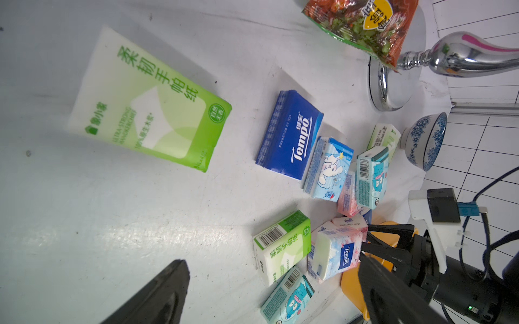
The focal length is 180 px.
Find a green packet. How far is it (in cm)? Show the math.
Location: (141, 108)
Edges: (134, 150), (168, 66)
Size in pixels = √((168 − 134)² + (150 − 66)²) = 91 px
Real size ≈ 5.0 cm
Distance from the camera = focal length × real size ÷ size in pixels = 180 × 5.0 ÷ 91 = 9.9 cm
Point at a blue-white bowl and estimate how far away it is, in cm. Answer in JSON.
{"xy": [422, 136], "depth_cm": 35.7}
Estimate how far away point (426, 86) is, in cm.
42.6
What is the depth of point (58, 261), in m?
0.118
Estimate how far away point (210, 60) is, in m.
0.142
